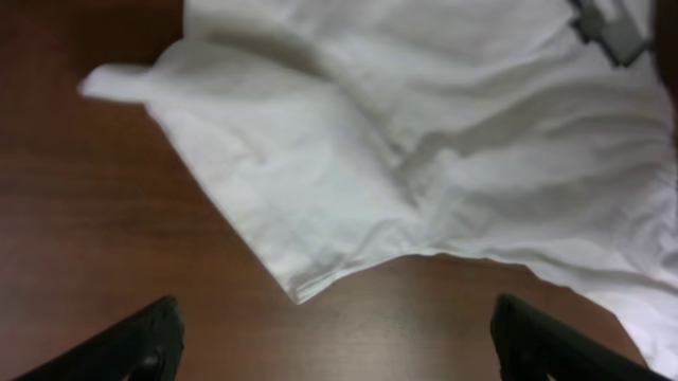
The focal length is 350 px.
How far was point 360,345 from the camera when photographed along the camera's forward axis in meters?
0.24

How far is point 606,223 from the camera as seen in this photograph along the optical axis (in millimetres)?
246

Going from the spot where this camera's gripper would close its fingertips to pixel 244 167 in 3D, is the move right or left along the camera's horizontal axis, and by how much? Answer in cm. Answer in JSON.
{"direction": "left", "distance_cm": 5.2}

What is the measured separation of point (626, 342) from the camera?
0.33m

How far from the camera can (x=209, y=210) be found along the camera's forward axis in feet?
0.63

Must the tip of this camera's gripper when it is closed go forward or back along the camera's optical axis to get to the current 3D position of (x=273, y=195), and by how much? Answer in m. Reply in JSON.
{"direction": "forward", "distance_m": 0.105}

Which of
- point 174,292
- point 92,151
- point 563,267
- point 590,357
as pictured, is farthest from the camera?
point 563,267

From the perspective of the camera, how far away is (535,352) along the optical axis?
75mm

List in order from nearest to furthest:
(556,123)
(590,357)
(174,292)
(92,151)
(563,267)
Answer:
(590,357)
(92,151)
(174,292)
(556,123)
(563,267)

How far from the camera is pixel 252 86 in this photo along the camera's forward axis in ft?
0.54

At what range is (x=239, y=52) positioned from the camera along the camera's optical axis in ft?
0.56

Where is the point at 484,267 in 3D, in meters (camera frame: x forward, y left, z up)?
(0.259, -0.109, -0.057)

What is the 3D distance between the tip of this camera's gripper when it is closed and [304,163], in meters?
0.12

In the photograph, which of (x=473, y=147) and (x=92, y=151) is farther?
(x=473, y=147)

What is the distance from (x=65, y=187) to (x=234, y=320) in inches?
4.53

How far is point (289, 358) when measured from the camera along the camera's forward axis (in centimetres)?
22.5

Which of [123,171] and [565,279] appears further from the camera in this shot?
[565,279]

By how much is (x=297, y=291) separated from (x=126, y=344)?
15.1 cm

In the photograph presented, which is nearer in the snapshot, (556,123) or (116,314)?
(116,314)

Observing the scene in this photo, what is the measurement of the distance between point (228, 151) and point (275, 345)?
127mm

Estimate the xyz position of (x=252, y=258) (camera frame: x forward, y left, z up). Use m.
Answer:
(0.205, 0.052, -0.040)

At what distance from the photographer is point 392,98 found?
21.1 cm

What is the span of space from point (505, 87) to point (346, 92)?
0.360ft

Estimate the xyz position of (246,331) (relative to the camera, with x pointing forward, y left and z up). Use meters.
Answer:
(0.212, 0.058, -0.087)

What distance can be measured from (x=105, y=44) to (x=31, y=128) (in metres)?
0.05

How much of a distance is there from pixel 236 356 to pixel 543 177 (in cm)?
23.8

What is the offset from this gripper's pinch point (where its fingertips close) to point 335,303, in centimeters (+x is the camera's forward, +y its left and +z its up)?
(13.2, 0.3, -4.0)
